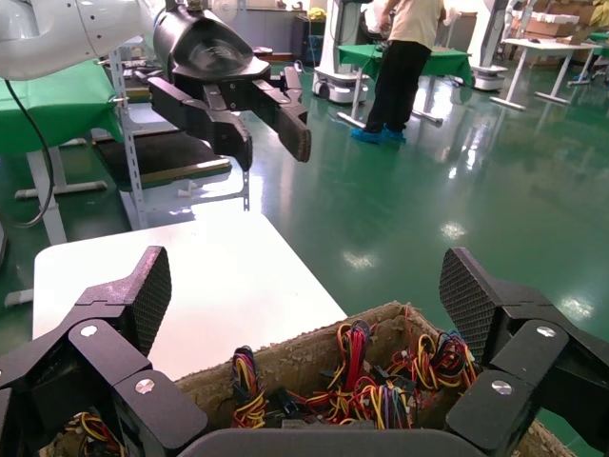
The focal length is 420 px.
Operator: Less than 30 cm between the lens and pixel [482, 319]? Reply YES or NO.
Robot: YES.
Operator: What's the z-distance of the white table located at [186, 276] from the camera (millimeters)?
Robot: 897
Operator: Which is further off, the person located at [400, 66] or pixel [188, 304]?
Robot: person located at [400, 66]
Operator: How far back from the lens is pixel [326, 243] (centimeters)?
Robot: 217.8
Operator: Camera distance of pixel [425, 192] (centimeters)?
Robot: 267.0
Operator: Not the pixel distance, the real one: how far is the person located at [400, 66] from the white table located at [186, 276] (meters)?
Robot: 2.649
